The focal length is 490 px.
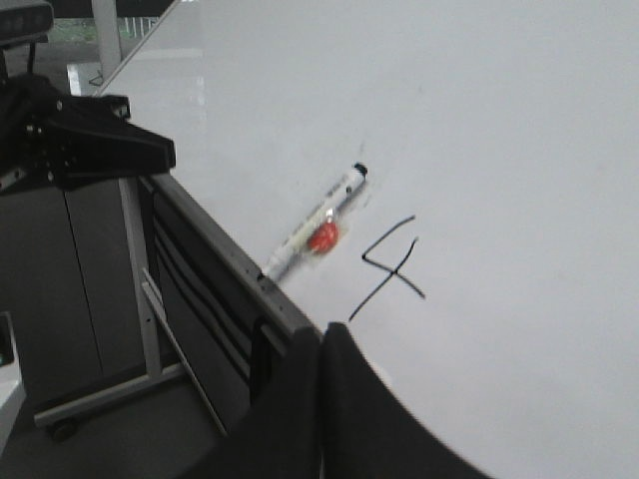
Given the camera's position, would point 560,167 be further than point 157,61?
No

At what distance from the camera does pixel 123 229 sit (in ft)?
3.60

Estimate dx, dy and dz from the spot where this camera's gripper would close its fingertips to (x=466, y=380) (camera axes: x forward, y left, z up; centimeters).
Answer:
(17.4, -8.4, -5.8)

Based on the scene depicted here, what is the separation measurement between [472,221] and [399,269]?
0.06m

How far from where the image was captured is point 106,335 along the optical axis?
123.0 centimetres

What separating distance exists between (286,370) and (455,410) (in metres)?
0.23

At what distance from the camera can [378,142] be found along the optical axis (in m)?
0.43

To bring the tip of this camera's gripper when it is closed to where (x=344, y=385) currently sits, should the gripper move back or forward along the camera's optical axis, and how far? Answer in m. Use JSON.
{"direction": "back", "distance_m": 0.033}

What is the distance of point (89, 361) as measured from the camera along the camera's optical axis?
1248 millimetres

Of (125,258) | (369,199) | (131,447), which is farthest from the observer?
(131,447)

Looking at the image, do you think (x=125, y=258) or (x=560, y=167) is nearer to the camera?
(x=560, y=167)

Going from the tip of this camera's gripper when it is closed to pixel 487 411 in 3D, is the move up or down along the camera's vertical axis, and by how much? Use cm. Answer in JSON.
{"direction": "down", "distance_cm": 7.1}

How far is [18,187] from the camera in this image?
33.2 cm

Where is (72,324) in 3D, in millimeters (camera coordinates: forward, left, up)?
(1172, 597, -227)

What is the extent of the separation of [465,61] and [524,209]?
15.5cm

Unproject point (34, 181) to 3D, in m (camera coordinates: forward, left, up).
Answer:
(0.337, 0.197, 0.033)

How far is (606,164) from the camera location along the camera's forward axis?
1.002 feet

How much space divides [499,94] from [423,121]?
6.2 cm

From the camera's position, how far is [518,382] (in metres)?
0.28

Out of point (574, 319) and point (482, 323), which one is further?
point (482, 323)

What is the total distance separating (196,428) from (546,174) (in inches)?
49.08

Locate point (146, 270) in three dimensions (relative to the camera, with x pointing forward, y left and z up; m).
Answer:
(1.088, 0.393, -0.093)

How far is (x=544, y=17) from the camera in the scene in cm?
38.3

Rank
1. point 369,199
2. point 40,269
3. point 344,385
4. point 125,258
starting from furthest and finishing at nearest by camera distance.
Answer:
point 125,258 → point 40,269 → point 369,199 → point 344,385

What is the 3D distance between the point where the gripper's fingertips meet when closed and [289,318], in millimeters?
273

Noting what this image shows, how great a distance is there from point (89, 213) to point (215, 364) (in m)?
0.52

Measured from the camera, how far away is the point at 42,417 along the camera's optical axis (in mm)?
1258
